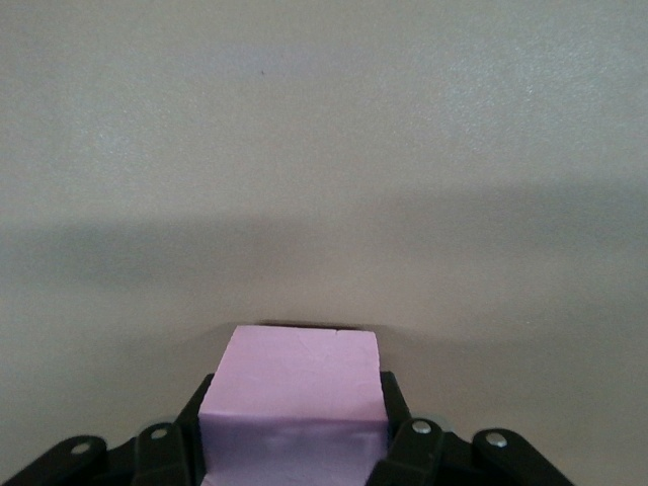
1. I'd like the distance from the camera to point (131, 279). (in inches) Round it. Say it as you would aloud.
seven inches
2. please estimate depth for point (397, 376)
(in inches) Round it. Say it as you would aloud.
seven inches
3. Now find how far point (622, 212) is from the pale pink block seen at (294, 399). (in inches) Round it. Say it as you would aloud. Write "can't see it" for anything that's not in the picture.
six inches
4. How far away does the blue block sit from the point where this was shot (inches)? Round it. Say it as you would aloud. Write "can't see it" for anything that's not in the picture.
can't see it
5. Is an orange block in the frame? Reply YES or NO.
NO
